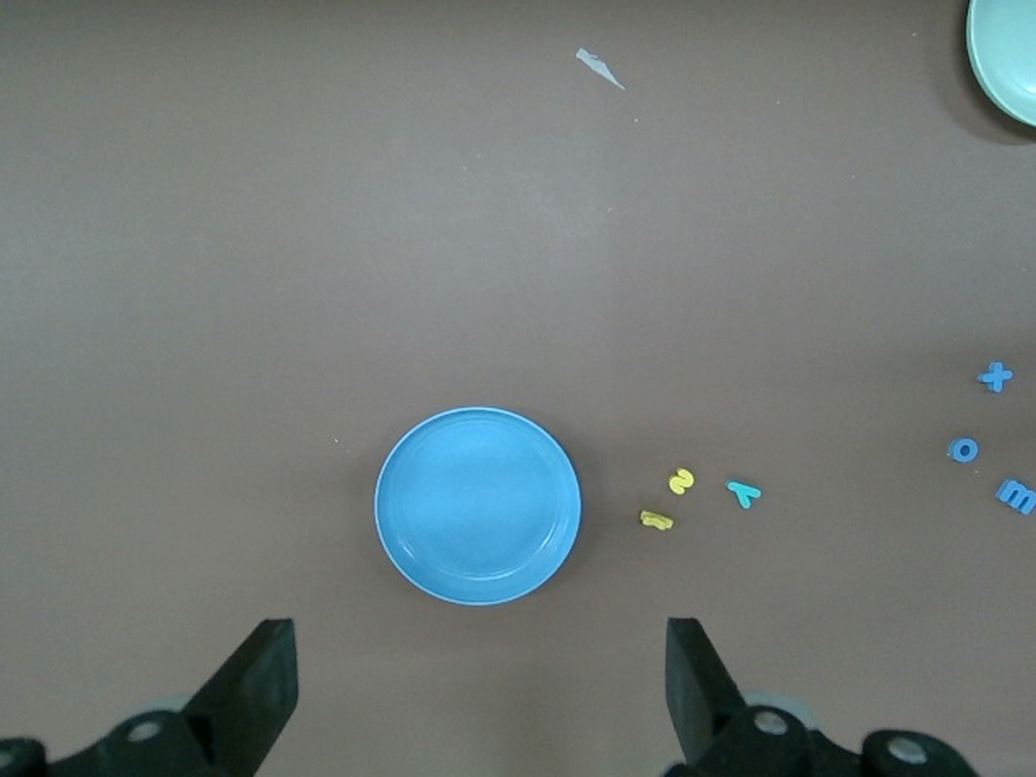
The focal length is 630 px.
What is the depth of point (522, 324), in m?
0.609
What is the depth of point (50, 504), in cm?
62.2
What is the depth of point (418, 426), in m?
0.598
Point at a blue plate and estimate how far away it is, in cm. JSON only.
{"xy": [476, 497], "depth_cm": 62.3}
